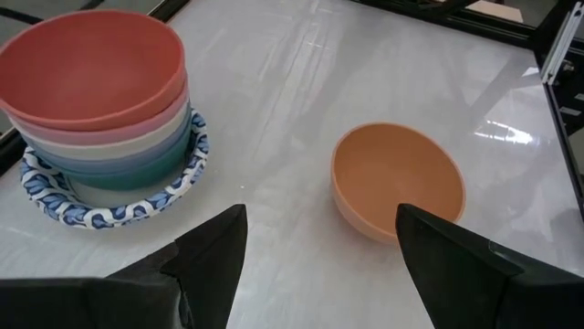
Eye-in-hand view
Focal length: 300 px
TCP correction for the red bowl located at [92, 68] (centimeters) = 22.8 to the left, 4.9 up
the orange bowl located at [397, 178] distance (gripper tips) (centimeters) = 31.4
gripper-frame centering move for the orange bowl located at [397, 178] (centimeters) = 12.7 to the right, 9.3 down
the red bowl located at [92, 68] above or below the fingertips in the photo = above
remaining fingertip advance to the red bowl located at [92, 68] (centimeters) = 23.5
